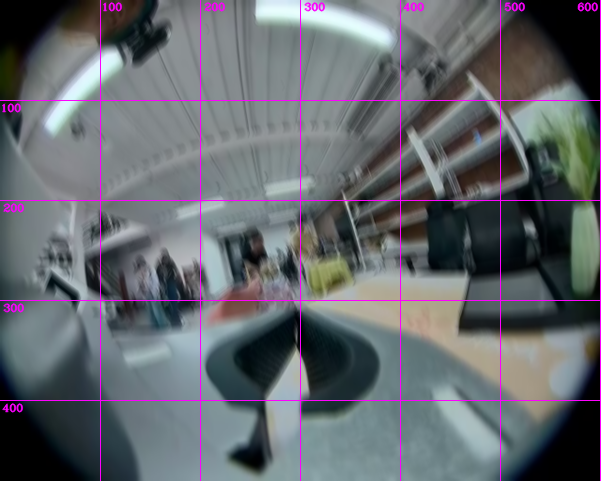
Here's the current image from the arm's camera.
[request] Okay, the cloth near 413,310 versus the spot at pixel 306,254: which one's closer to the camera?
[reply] the cloth near 413,310
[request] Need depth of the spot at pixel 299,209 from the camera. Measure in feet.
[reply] 17.9 feet
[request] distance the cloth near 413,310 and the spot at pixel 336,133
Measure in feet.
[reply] 8.8 feet
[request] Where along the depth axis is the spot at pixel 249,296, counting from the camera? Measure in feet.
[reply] 3.1 feet
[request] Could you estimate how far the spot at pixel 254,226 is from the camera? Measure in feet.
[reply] 17.0 feet
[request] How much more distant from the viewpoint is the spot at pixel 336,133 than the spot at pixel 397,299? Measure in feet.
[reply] 5.7 feet
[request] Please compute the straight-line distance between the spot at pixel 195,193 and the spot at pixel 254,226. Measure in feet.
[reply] 8.2 feet
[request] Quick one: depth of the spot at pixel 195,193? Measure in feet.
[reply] 9.6 feet
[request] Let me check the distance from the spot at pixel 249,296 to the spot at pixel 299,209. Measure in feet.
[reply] 15.6 feet
